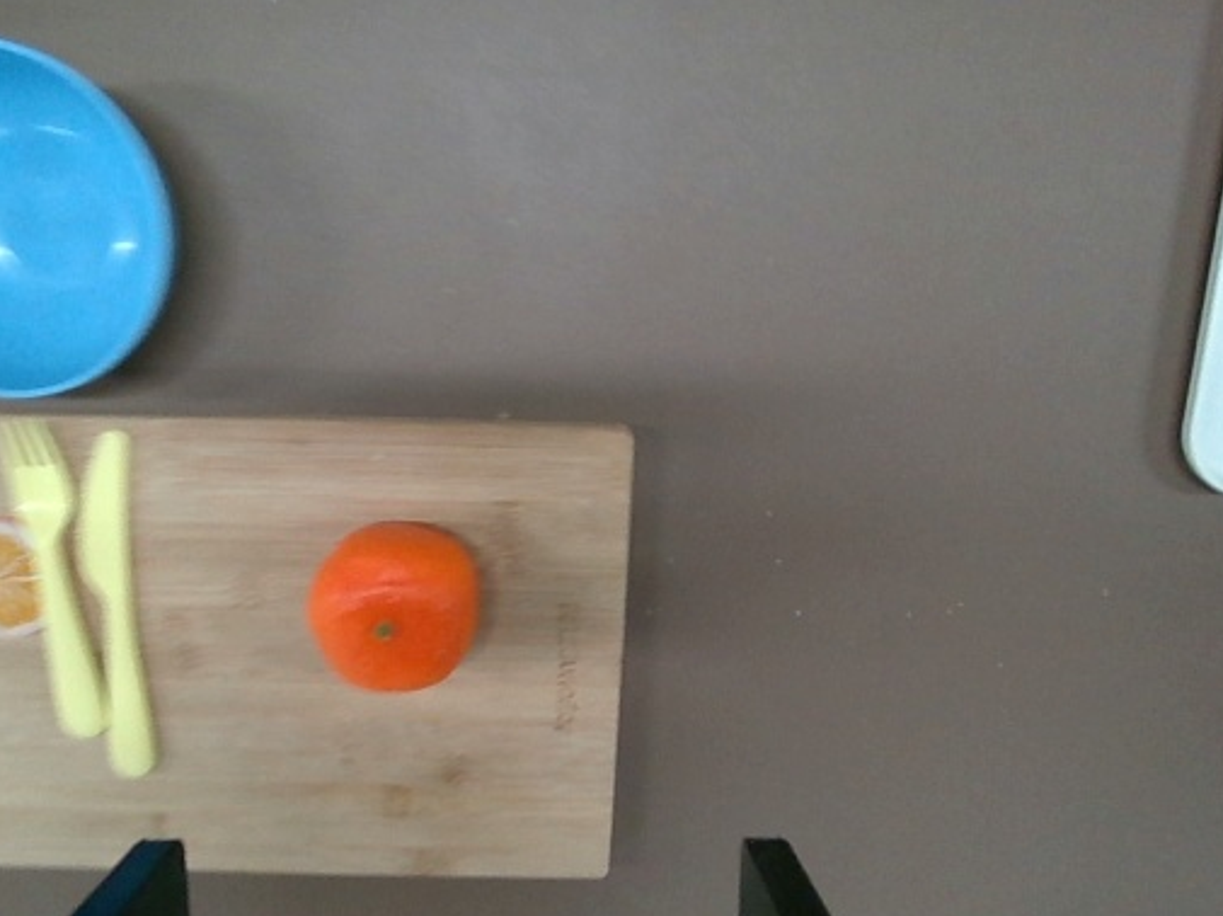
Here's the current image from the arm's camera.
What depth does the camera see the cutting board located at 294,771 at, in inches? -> Around 18.5 in.
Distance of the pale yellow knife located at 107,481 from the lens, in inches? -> Around 16.8 in.
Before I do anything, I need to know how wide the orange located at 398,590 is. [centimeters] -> Around 7.2 cm.
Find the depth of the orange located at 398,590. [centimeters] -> Around 39.2 cm.
